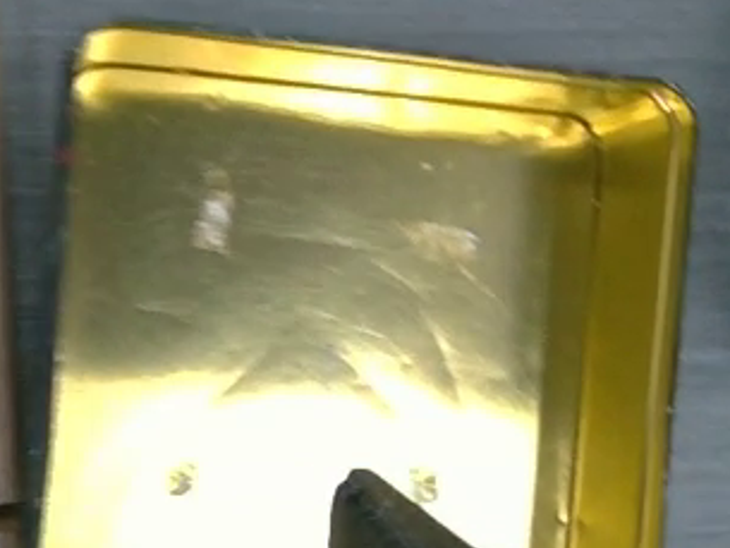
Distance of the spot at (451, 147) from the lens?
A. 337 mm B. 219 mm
A.
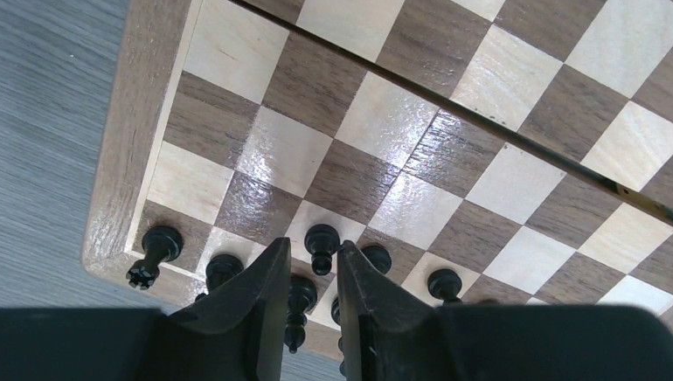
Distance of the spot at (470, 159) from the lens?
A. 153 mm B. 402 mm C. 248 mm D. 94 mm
A.
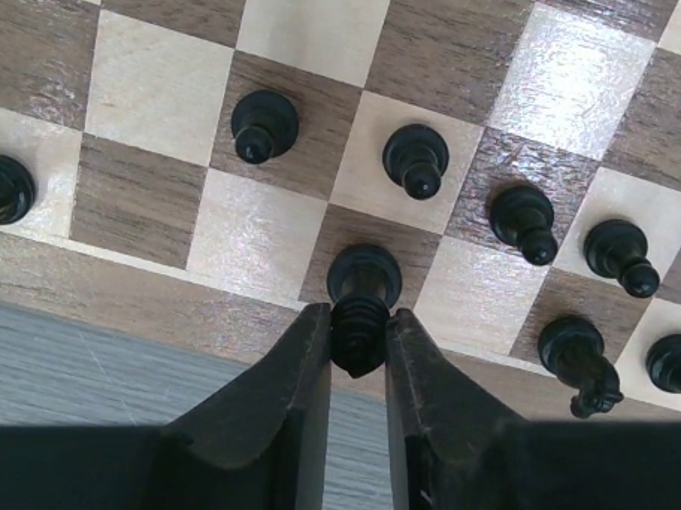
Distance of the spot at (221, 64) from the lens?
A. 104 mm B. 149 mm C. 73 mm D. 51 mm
B.
